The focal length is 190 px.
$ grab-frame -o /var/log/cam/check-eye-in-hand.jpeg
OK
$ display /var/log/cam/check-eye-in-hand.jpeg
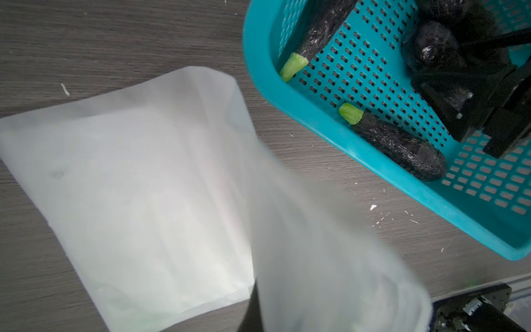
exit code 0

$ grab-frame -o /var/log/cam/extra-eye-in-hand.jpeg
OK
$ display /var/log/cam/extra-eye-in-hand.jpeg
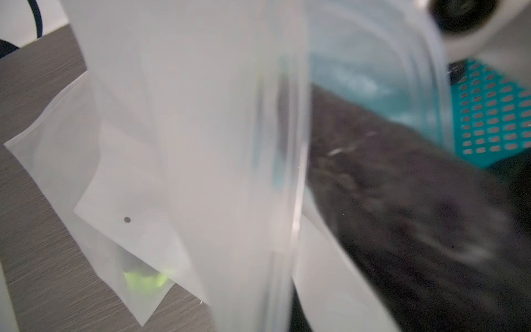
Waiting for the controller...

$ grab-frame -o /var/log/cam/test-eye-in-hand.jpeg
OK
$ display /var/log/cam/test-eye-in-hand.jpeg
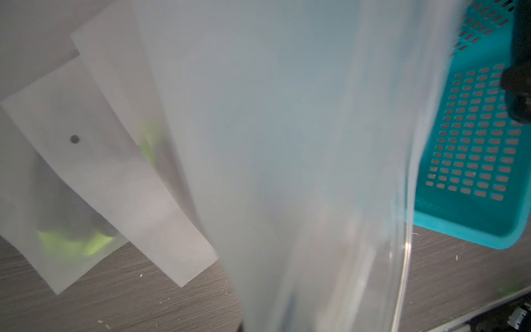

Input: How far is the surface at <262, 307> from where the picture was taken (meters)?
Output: 0.063
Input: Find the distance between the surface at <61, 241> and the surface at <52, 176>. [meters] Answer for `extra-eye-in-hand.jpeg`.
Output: 0.092
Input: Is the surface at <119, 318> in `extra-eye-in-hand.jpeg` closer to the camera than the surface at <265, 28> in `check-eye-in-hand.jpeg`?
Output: nope
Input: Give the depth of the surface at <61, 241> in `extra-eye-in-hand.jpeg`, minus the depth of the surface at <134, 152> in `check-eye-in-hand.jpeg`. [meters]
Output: 0.096
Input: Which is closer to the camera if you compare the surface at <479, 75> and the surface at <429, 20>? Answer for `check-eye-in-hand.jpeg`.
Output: surface at <479, 75>
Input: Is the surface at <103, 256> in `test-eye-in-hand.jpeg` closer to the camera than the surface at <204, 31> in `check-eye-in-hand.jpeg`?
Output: nope
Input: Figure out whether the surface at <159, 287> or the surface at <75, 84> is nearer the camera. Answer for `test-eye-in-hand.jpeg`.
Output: surface at <75, 84>
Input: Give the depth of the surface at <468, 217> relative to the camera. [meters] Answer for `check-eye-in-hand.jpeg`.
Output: 0.161
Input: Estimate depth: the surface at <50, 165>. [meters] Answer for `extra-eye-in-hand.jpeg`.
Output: 0.277
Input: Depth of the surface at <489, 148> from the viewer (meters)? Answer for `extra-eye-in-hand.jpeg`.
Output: 0.224
